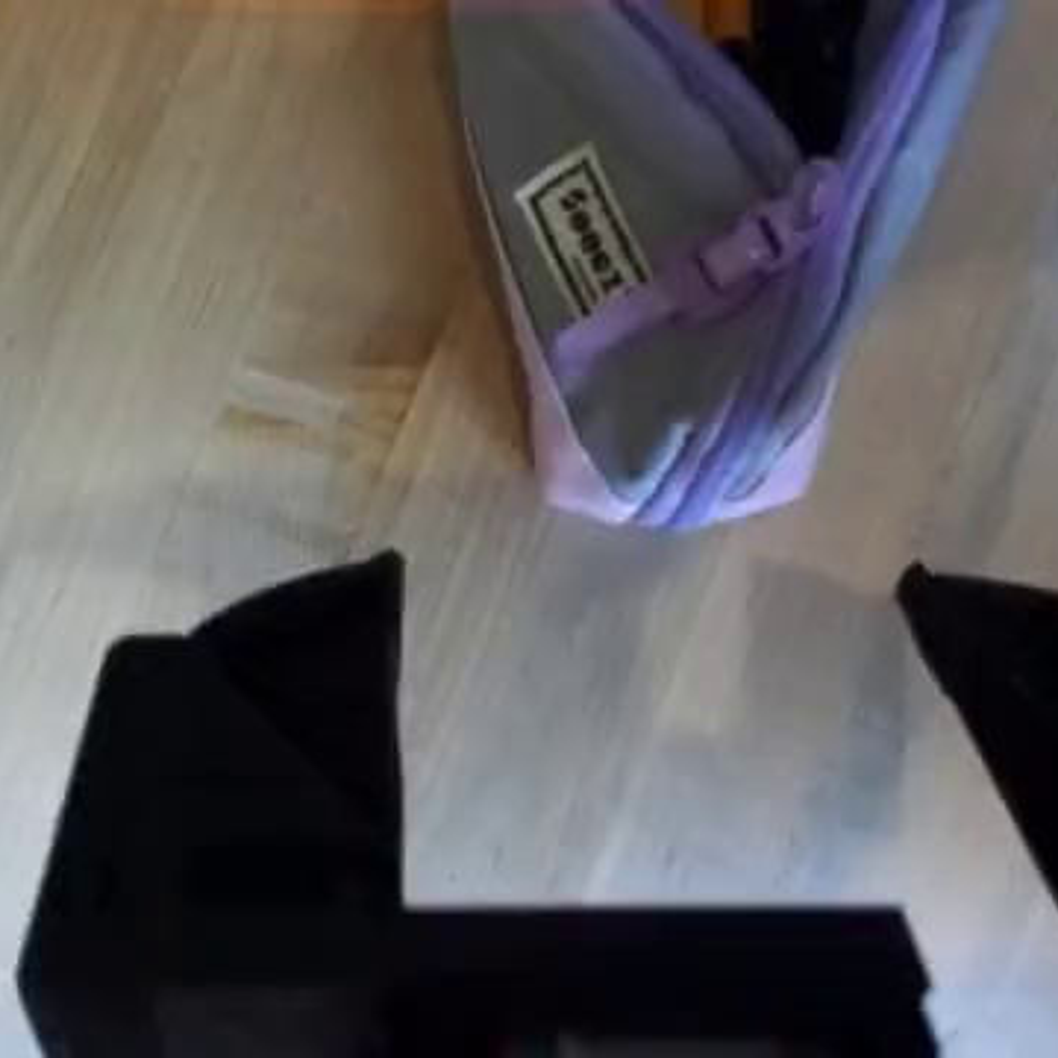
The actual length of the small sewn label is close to 33 mm.
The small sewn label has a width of 19 mm.
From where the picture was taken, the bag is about 221 mm away.
